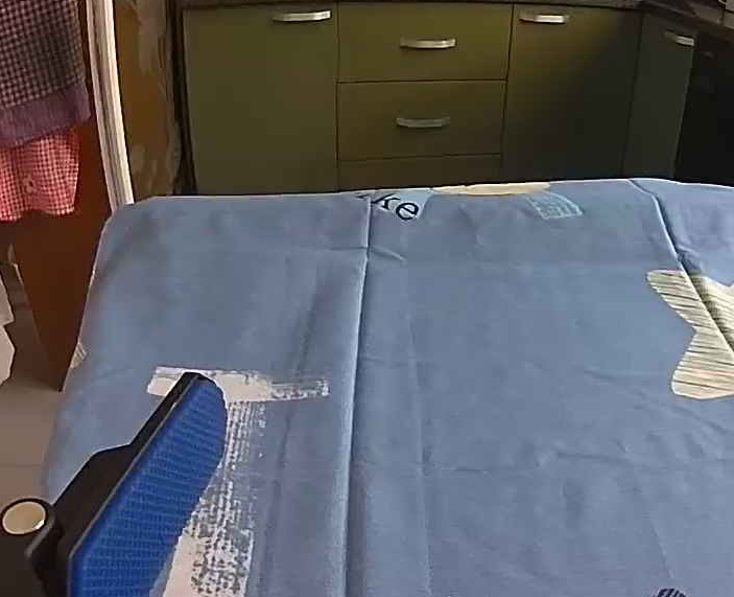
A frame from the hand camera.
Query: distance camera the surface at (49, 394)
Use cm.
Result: Approximately 130.5 cm.
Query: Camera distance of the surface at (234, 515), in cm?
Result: Approximately 31.9 cm.
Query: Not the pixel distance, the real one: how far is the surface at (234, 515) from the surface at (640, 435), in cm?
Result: Approximately 23.4 cm.
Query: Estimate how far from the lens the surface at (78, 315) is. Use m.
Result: Approximately 1.258 m.
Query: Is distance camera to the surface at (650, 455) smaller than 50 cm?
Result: Yes.
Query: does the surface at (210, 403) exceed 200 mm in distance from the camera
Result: No.
